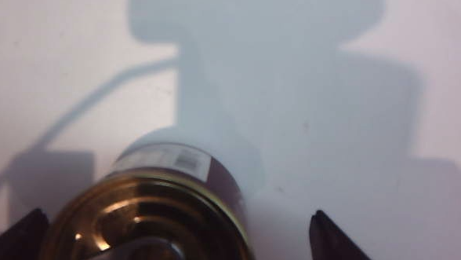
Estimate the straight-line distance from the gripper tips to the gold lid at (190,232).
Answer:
4 millimetres.
